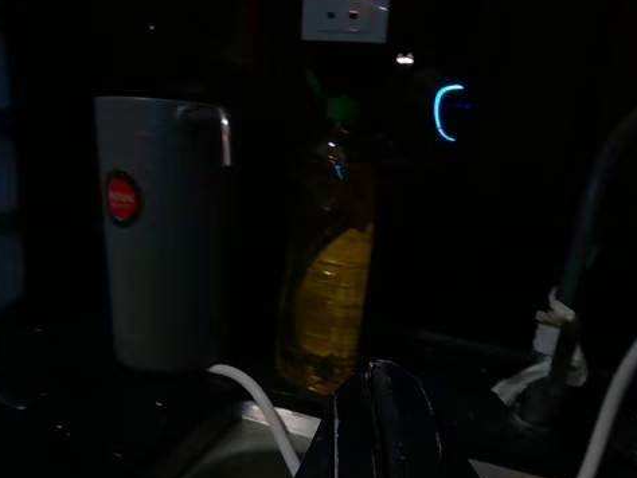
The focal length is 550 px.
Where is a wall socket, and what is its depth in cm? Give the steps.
Position in the image: (347, 11)
Endpoints: (303, 17), (387, 17)
Apparent size = 387 - 303 = 84 px
Physical size ≈ 7.5 cm
Distance from the camera = focal length · physical size / apparent size = 550 · 7.5 / 84 = 49.1 cm
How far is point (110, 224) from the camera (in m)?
0.45
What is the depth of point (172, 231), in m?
0.44
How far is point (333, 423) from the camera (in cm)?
8.6
